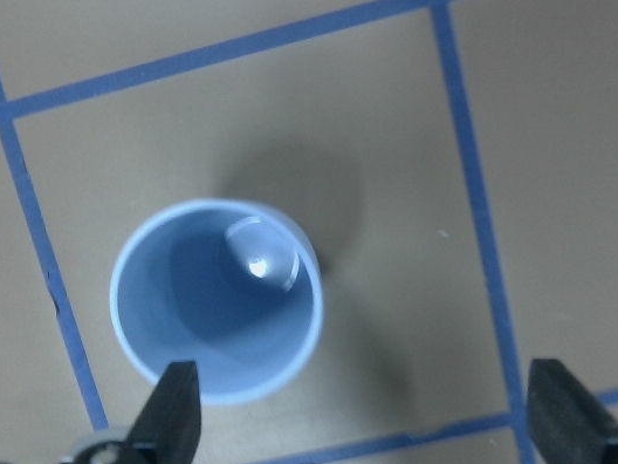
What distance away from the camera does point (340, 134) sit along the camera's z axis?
0.293 metres

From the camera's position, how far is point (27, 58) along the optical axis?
0.975 feet

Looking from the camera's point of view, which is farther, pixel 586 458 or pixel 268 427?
pixel 268 427

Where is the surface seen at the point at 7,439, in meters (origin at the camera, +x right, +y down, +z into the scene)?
(-0.181, 0.125, 0.330)

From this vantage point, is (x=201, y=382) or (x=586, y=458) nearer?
(x=586, y=458)

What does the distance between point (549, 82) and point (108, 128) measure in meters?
0.235

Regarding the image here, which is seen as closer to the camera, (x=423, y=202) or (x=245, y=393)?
(x=245, y=393)

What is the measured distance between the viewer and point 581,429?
111 millimetres

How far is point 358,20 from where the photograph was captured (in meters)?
0.284

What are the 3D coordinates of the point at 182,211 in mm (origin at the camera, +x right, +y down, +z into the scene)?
(-53, -9, 230)

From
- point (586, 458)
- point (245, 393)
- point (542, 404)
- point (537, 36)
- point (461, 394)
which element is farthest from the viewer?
point (461, 394)

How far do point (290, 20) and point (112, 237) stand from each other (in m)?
0.152

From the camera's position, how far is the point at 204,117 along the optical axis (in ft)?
0.971

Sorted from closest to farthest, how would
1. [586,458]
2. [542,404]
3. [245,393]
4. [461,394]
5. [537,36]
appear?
[586,458] < [542,404] < [245,393] < [537,36] < [461,394]

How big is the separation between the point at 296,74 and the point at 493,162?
11.4 centimetres

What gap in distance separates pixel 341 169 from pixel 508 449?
188 mm

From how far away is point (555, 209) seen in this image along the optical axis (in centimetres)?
29.1

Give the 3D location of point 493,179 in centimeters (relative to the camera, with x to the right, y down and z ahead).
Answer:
(9.9, -2.8, 29.1)

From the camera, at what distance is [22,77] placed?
0.299m

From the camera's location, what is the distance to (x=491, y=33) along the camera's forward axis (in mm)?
280

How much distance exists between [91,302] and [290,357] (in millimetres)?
149

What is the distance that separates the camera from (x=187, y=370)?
13.9 cm

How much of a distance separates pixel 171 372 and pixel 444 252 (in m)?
0.195
